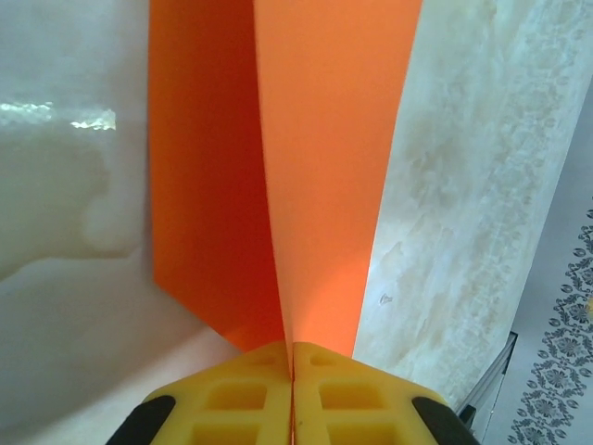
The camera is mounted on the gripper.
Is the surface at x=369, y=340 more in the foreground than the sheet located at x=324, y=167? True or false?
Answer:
false
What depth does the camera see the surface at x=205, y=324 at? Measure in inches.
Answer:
4.1 inches
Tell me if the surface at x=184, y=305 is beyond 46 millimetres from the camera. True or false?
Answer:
true
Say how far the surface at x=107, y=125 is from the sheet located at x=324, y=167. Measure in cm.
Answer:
6.9 centimetres
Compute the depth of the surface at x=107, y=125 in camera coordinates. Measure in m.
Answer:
0.071 metres
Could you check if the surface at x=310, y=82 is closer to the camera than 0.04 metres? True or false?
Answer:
false
